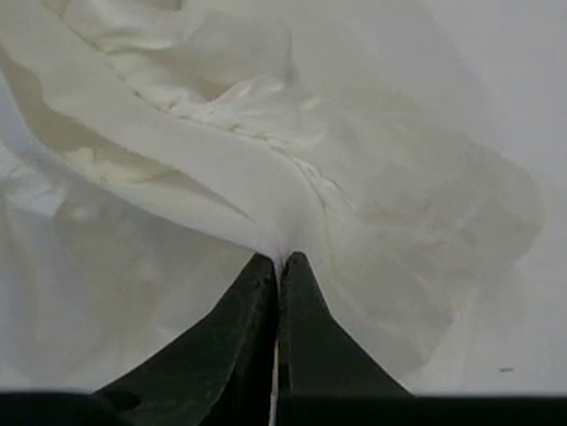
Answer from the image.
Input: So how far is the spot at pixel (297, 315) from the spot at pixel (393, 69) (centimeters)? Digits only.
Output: 30.5
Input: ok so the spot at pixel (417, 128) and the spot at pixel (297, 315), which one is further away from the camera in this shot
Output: spot at pixel (417, 128)
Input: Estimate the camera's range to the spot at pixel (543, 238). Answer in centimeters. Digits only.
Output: 40.1
